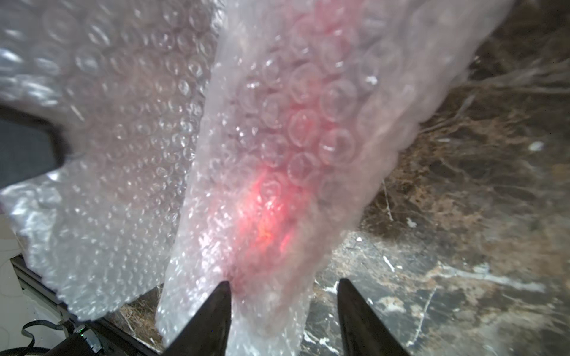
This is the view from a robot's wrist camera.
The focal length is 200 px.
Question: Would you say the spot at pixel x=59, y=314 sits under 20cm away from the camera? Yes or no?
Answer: No

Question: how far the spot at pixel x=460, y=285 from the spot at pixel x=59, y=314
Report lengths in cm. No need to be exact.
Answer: 57

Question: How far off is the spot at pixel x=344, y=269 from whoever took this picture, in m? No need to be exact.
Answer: 0.13

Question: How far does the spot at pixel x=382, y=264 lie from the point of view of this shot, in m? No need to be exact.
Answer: 0.12

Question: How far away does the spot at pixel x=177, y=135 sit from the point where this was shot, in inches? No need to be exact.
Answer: 4

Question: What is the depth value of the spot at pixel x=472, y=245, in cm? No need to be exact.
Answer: 10

